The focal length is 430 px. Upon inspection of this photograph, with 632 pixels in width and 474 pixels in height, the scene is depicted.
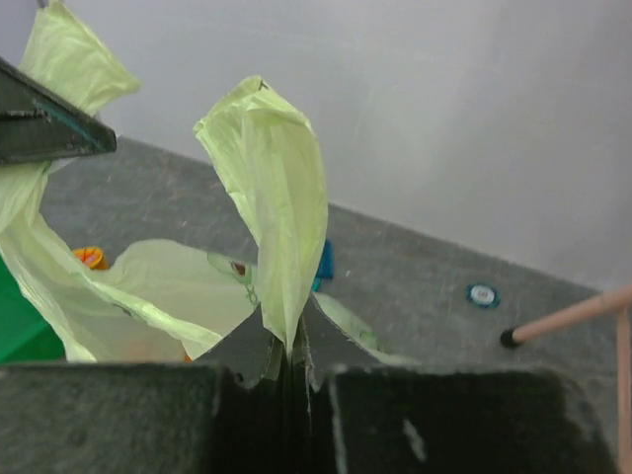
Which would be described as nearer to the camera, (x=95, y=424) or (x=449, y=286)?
(x=95, y=424)

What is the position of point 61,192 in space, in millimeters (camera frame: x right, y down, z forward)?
(-418, -74, 675)

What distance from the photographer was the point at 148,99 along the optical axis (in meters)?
0.735

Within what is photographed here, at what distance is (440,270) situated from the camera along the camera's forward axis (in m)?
0.556

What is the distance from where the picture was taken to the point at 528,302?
51.6 centimetres

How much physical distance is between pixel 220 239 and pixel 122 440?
0.576m

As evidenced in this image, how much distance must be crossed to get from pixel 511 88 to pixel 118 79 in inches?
15.80

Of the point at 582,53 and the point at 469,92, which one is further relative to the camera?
the point at 469,92

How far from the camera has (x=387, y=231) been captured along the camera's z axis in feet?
2.006

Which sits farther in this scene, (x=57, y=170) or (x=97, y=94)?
(x=57, y=170)

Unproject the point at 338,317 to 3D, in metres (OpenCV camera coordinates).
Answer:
(0.025, 0.092, 0.492)

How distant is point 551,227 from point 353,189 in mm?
259

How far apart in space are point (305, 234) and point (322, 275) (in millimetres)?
439

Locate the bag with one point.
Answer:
(163, 286)

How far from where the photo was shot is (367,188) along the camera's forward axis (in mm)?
618

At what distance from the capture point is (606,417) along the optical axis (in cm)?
40.9

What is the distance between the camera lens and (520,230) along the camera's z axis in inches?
21.42

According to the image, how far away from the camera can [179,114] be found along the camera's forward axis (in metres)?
0.719
